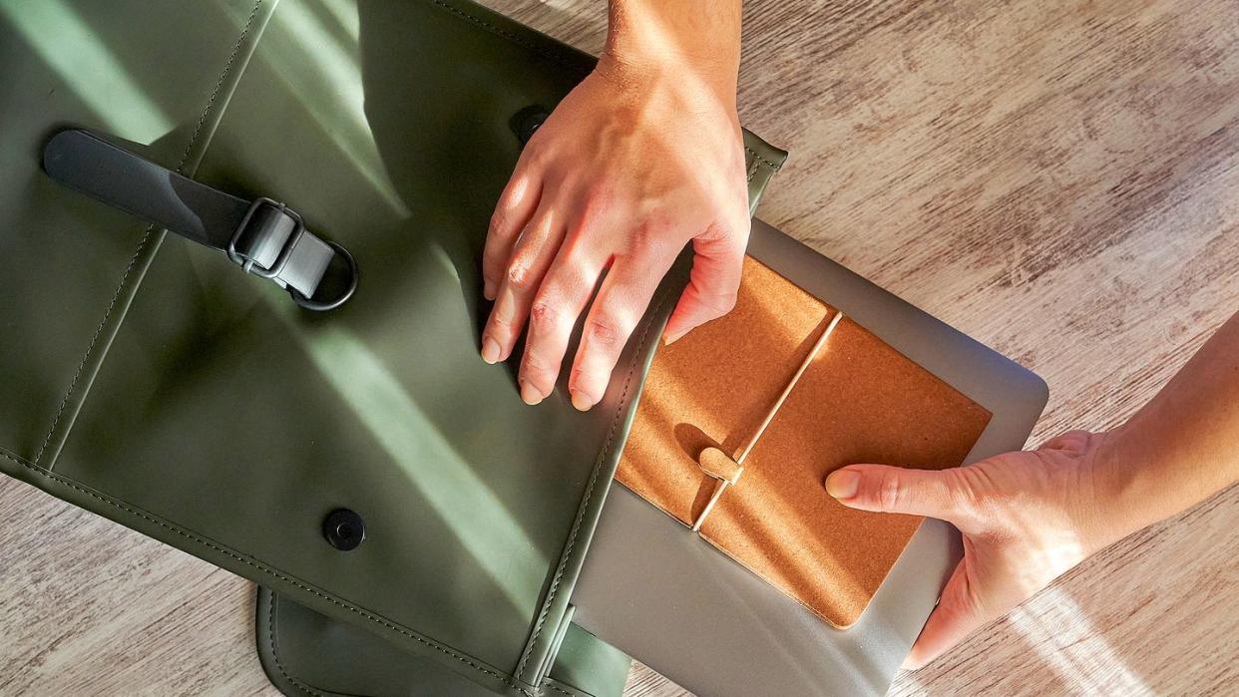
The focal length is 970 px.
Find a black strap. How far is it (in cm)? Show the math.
Position in the image: (203, 213)
Edge pixels: (49, 144), (356, 285)
Apparent size = √((356 − 49)² + (285 − 144)²) = 338 px
Real size ≈ 15.7 cm
Depth = focal length × real size / apparent size = 970 × 15.7 / 338 = 45.1 cm
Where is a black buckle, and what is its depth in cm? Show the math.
Position in the image: (287, 254)
Edge pixels: (240, 220), (349, 297)
Apparent size = √((349 − 240)² + (297 − 220)²) = 133 px
Real size ≈ 6.2 cm
Depth = focal length × real size / apparent size = 970 × 6.2 / 133 = 45.2 cm
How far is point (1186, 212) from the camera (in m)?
0.63
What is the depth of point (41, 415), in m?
0.47
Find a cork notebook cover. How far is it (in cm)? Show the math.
Position in the image: (794, 441)
Edge pixels: (660, 348), (913, 526)
Apparent size = √((913 − 660)² + (526 − 348)²) = 309 px
Real size ≈ 16.9 cm
Depth = focal length × real size / apparent size = 970 × 16.9 / 309 = 53.1 cm
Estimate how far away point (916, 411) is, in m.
0.54
